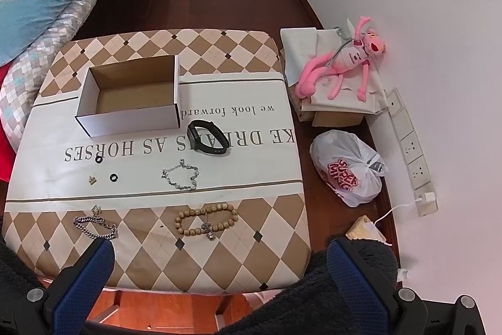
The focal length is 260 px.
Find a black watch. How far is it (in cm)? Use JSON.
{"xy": [196, 142], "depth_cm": 41.9}
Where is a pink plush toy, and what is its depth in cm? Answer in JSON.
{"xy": [365, 51], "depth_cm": 75.7}
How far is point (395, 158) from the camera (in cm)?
76.7
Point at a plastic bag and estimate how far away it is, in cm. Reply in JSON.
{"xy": [349, 166], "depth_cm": 74.5}
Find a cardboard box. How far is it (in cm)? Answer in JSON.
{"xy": [132, 95], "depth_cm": 48.1}
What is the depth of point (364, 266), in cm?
8.3
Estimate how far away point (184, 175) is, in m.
0.423
